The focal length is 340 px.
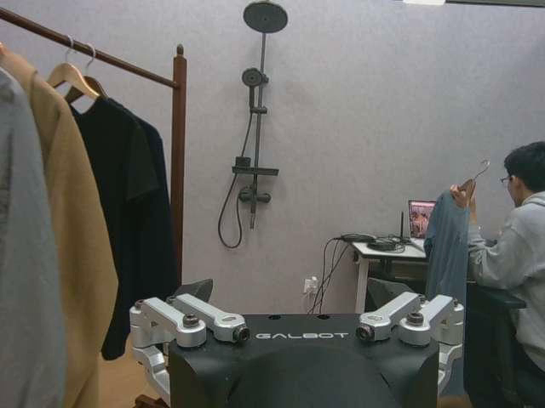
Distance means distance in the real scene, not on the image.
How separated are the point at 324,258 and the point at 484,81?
57.19 inches

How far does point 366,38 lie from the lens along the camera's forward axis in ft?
6.56

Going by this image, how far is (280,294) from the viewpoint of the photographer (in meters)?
2.17

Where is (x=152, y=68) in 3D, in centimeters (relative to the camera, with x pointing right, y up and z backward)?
(-73.0, 84.8, -201.9)

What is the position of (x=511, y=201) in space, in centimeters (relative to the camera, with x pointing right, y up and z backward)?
(146.7, 4.2, -206.0)

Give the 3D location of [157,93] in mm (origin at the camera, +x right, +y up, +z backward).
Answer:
(-710, 704, -2053)

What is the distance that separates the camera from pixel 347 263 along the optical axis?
2.12 metres

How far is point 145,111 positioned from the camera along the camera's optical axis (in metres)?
2.06

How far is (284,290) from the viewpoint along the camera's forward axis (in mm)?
2162

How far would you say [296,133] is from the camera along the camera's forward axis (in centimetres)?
206.4

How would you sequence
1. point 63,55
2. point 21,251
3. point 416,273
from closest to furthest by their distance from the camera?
point 21,251 < point 416,273 < point 63,55

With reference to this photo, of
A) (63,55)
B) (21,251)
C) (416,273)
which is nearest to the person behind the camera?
(21,251)

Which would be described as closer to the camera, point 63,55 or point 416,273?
point 416,273

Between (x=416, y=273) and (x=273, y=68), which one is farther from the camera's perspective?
(x=273, y=68)

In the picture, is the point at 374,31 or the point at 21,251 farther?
the point at 374,31

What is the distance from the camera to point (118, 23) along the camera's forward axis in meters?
2.02

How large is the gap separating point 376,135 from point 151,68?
56.16 inches

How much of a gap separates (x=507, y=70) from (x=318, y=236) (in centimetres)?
152.1

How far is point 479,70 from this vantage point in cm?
200.8

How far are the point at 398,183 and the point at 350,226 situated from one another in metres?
0.40

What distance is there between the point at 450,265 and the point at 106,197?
1.15m

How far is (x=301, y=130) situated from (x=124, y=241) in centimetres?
144.8

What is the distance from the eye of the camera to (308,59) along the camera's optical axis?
201.9 centimetres
